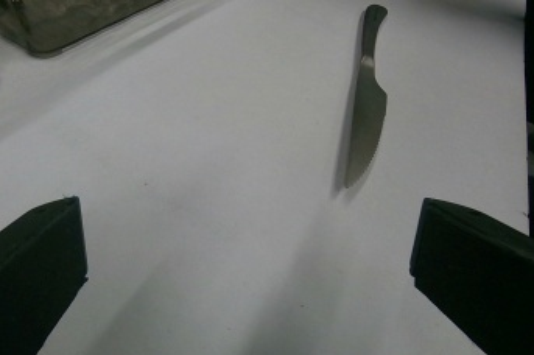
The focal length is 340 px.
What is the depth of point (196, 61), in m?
0.213
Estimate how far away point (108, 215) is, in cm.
13.8
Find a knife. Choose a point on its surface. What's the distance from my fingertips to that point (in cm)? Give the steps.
Where the fingertips would meet: at (246, 209), depth ≈ 11.4 cm
Knife: at (369, 103), depth ≈ 20.7 cm
Forward = object depth - fingertip depth = 20.7 - 11.4 = 9.3 cm
Right of the fingertips ≈ 8.3 cm
Down from the fingertips ≈ -5.9 cm
Distance = sqrt(forward^2 + right^2 + down^2) = sqrt(9.3^2 + 8.3^2 + (-5.9)^2) = 13.8 cm
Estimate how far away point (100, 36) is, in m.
0.211
